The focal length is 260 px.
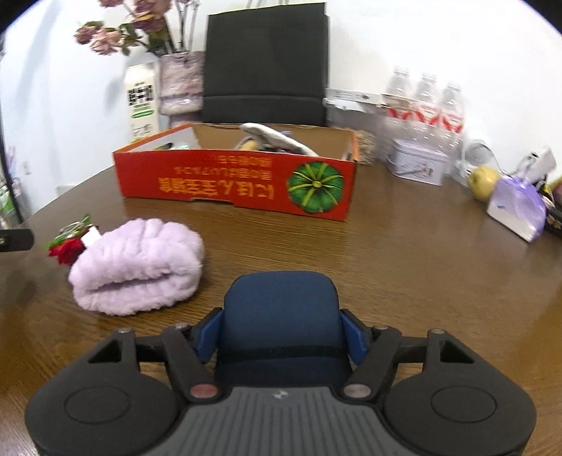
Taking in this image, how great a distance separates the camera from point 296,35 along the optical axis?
0.34 meters

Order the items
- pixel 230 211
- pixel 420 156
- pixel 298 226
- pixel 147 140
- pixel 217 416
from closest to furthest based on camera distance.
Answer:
pixel 217 416 → pixel 298 226 → pixel 230 211 → pixel 147 140 → pixel 420 156

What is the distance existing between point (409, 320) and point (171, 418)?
0.17 meters

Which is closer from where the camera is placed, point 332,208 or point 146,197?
point 332,208

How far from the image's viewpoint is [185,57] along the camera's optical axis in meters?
0.40

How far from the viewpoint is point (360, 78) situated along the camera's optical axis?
45.6cm

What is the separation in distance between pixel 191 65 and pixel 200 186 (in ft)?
1.15

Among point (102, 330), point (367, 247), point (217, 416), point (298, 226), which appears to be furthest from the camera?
point (298, 226)

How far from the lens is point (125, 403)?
0.04 metres

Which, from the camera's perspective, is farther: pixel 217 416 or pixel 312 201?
pixel 312 201

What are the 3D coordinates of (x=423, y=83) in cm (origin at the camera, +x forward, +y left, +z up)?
(40.5, -30.1, 36.0)

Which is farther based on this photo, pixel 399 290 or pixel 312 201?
pixel 312 201

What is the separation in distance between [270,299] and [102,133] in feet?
3.07

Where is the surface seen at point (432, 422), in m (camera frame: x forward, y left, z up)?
(0.040, -0.032, -0.036)

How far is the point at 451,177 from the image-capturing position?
1.568 feet

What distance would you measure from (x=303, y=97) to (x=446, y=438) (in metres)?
0.49

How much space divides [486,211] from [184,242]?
46.1 cm

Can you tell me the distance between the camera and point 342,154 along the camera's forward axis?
439 mm

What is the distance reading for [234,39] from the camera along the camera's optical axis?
37.5 centimetres

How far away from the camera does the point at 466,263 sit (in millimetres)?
226

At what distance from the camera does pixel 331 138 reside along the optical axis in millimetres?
426

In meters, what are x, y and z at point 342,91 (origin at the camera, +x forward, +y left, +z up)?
(0.408, -0.113, 0.301)

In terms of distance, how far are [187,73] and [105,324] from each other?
0.52 metres
